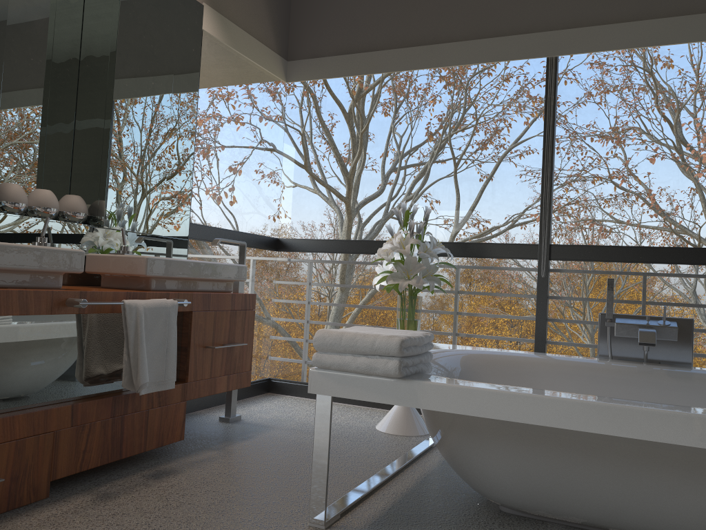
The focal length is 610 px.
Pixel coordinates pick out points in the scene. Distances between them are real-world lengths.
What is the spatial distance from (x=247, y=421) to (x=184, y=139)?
5.20 ft

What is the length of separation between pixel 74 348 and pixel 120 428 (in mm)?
380

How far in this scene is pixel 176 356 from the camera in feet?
8.24

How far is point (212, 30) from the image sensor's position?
3545mm

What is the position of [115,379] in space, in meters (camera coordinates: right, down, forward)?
(-0.93, 0.47, 2.40)

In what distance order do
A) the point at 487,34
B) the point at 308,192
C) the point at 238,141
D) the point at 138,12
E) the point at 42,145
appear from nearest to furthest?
1. the point at 42,145
2. the point at 138,12
3. the point at 487,34
4. the point at 238,141
5. the point at 308,192

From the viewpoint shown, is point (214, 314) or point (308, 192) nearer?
point (214, 314)

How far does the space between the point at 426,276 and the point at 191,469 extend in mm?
1566

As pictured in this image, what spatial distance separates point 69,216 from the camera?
274 cm

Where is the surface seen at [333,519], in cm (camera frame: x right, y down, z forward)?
(-6, 85, 201)

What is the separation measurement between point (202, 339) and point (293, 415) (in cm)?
102

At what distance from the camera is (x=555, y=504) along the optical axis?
2004 mm

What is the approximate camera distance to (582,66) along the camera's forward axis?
561 centimetres

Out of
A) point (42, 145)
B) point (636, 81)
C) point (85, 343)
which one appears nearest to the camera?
point (85, 343)

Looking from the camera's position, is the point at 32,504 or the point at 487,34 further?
the point at 487,34

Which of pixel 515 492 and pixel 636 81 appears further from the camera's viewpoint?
pixel 636 81

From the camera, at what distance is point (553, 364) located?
278 centimetres

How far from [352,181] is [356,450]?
47.7ft

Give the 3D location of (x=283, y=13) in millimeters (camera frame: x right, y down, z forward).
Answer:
(-487, -1707, 4258)

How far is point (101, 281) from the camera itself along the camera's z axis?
2714 mm

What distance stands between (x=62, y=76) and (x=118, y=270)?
39.8 inches

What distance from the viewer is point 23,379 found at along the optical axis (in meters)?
2.04

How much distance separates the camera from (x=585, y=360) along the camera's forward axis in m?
2.76
